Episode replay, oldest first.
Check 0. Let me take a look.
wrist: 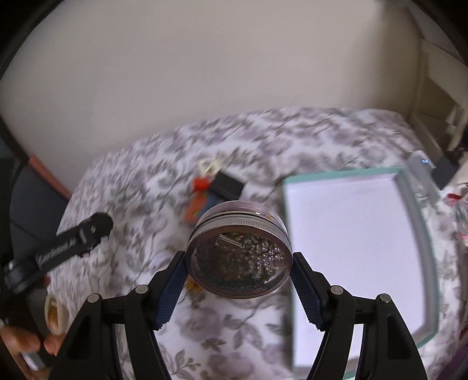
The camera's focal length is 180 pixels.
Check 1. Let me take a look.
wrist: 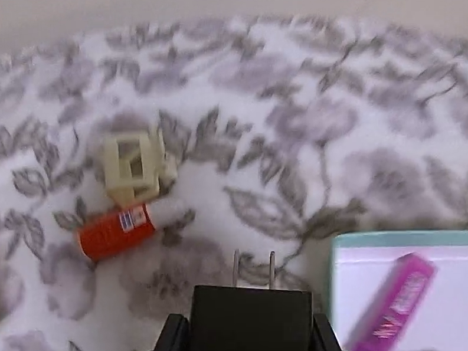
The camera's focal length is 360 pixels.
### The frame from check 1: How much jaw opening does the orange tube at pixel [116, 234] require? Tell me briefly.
The orange tube at pixel [116, 234]: about 0.9 inches.

